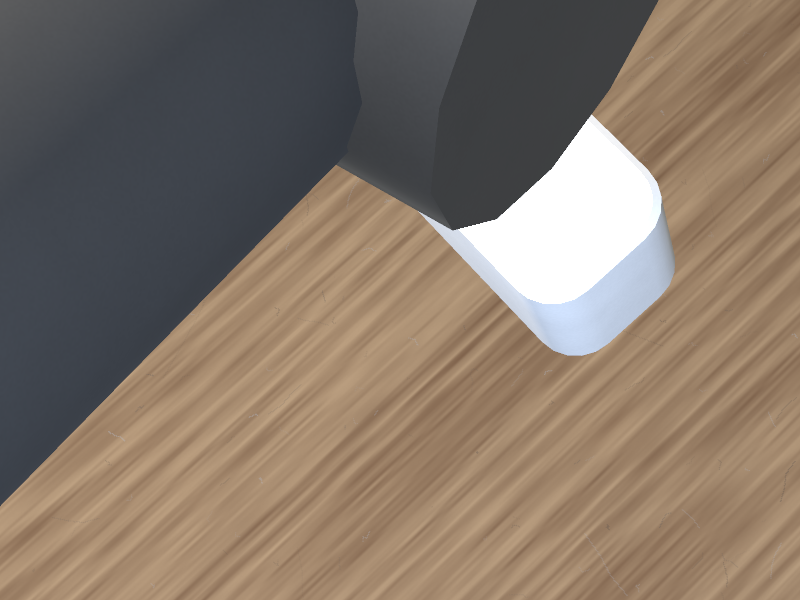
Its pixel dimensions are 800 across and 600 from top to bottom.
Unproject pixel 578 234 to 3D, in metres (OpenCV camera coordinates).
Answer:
(0.044, -0.016, 0.494)

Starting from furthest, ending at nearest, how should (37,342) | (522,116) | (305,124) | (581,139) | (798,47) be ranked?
(798,47) → (581,139) → (522,116) → (305,124) → (37,342)

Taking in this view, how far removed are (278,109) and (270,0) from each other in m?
0.018

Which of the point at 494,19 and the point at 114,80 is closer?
the point at 114,80

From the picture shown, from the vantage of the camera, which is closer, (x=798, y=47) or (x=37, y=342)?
(x=37, y=342)

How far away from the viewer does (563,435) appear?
104.1 centimetres

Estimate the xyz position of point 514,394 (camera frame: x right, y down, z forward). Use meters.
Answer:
(0.060, 0.049, 1.053)

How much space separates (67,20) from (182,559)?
0.731 metres

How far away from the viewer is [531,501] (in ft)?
3.366

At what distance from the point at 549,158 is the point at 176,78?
117mm

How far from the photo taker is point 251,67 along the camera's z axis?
334mm

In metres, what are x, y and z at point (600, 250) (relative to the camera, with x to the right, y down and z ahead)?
(0.049, -0.012, 0.492)

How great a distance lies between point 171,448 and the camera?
3.454 ft

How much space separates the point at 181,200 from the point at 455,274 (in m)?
0.764

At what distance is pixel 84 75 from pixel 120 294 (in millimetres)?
35

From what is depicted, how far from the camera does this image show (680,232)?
108.9 cm

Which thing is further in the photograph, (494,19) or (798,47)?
(798,47)

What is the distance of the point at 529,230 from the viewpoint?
0.497 meters

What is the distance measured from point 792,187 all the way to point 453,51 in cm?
78.0

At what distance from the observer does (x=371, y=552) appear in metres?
1.020

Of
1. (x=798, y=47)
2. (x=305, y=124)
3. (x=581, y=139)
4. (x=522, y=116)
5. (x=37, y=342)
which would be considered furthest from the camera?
(x=798, y=47)

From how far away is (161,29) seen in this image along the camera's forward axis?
12.74 inches

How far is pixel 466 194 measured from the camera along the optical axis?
0.385 metres
